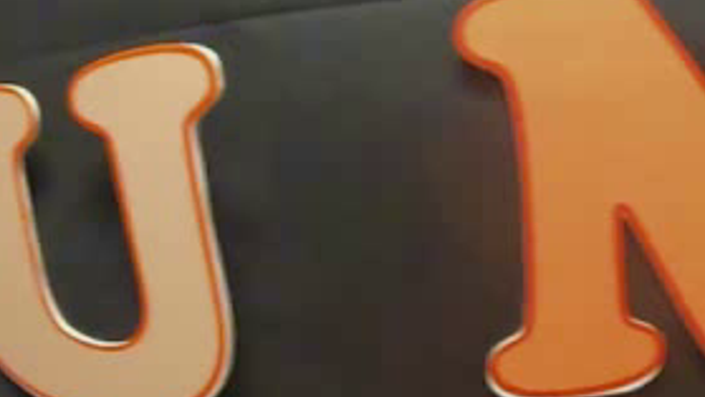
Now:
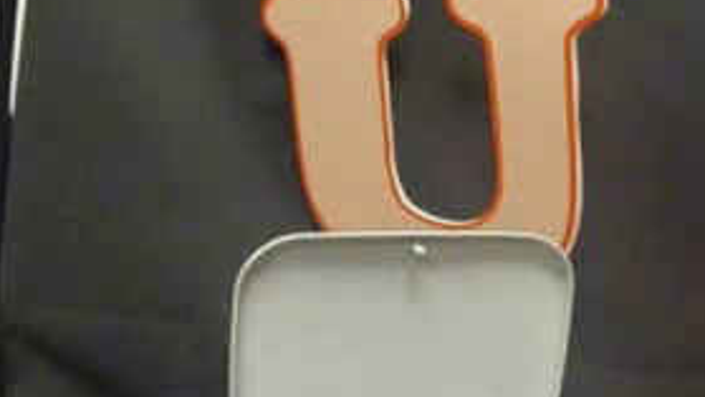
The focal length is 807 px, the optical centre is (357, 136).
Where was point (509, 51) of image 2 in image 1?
[131, 149]
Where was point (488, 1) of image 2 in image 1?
[107, 96]
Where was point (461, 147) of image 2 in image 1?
[103, 260]
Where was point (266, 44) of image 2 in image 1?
out of view
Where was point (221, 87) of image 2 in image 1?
out of view
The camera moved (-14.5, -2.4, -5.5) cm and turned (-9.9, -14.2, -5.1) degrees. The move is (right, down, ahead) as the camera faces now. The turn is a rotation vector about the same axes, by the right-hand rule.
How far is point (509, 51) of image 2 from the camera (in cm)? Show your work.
Same point in image 1: (131, 149)
Lens distortion: too large to triangulate
Depth by eye ≈ 68.6 cm
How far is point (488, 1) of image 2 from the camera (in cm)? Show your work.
Same point in image 1: (107, 96)
Lens distortion: too large to triangulate
Depth by eye ≈ 68.4 cm
